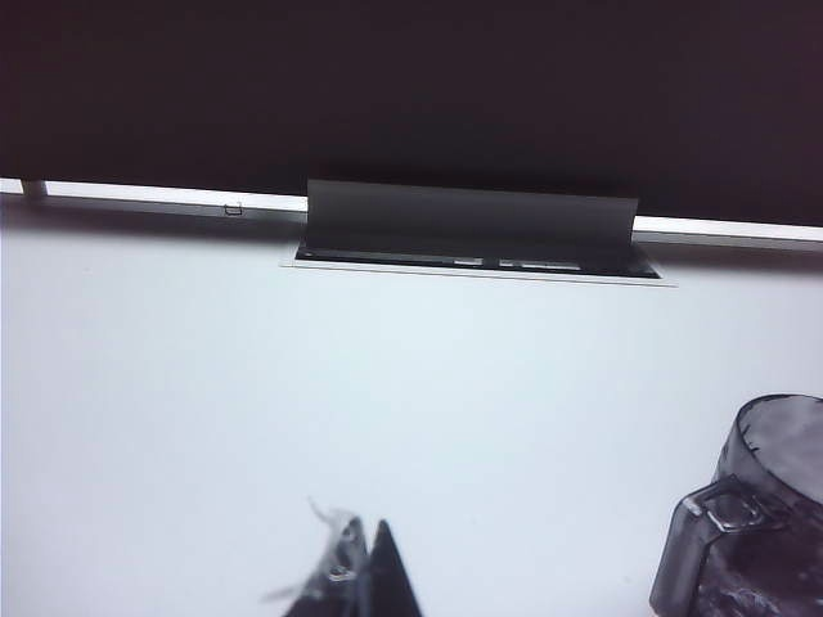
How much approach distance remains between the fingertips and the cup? It's 0.082 m.
